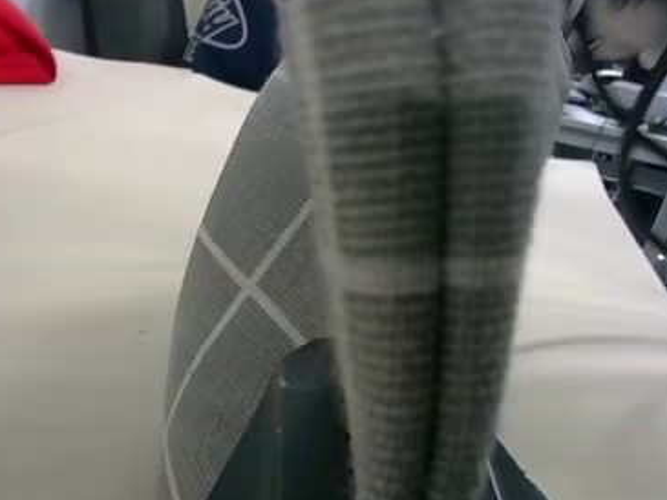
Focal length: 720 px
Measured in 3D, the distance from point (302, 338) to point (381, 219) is 4.2 cm.
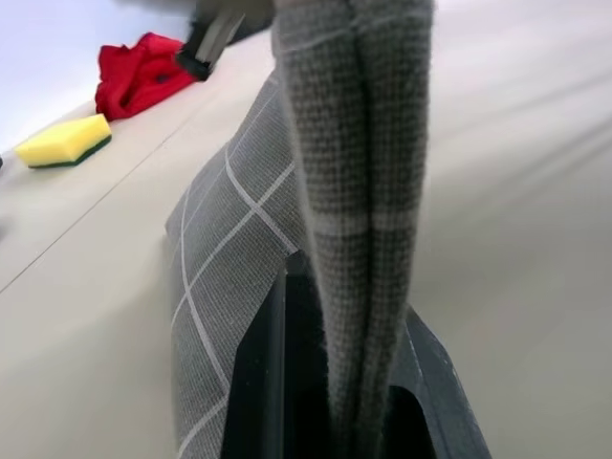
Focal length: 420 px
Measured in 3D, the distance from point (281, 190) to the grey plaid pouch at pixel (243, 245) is 1.9 cm.
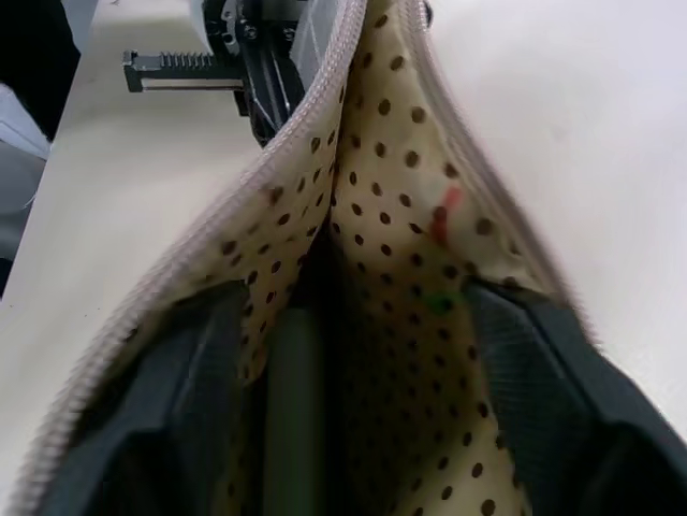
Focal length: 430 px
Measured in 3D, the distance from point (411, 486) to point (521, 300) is 7.4 cm.
